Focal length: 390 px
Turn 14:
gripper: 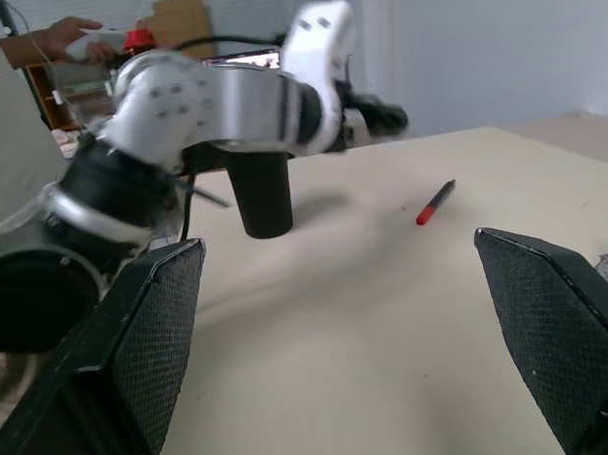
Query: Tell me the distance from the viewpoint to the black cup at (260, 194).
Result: around 445 mm
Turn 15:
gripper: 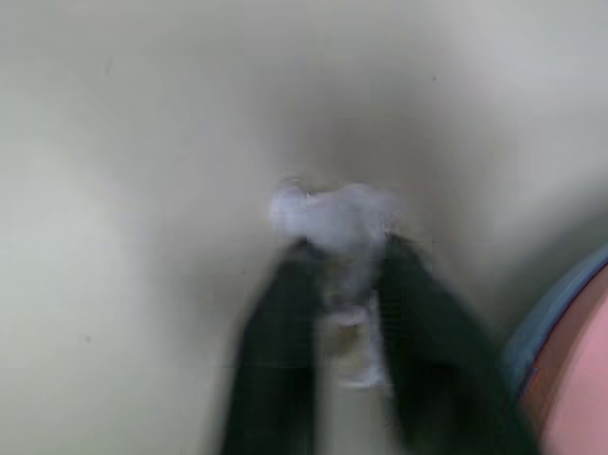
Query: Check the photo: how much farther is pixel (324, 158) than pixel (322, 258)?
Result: around 24 mm
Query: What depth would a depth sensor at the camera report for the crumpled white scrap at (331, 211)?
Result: around 91 mm
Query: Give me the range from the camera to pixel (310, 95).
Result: around 113 mm
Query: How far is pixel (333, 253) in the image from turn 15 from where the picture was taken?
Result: around 89 mm
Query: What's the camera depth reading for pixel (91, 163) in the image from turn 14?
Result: around 229 mm
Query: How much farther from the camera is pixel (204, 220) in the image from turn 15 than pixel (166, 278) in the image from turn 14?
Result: 26 mm
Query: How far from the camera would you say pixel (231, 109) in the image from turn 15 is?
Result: around 107 mm
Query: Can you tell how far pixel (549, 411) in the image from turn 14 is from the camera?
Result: around 72 mm
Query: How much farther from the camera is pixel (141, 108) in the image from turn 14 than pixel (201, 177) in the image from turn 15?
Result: 122 mm
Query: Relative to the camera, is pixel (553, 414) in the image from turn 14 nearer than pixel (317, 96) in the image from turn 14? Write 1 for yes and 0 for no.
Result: 1
